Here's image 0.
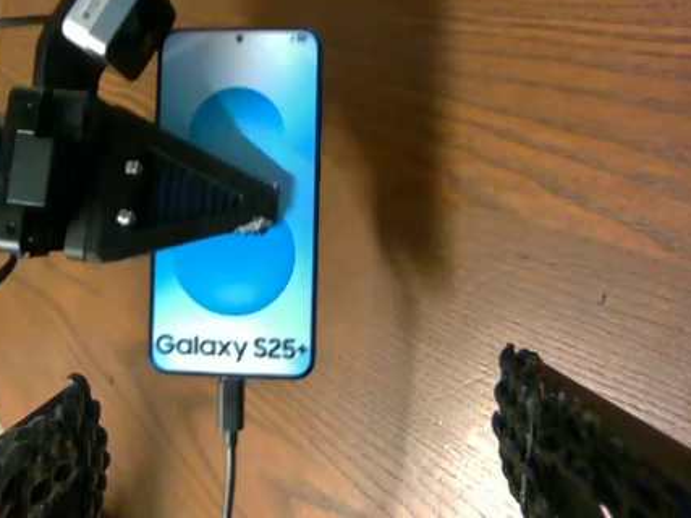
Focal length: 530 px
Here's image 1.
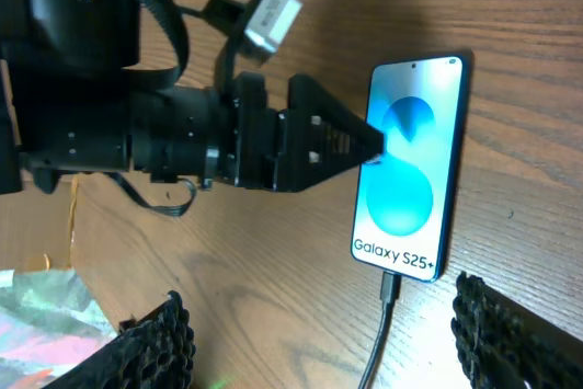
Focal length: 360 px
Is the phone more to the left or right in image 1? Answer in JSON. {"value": "right"}
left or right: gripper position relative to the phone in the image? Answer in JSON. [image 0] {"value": "right"}
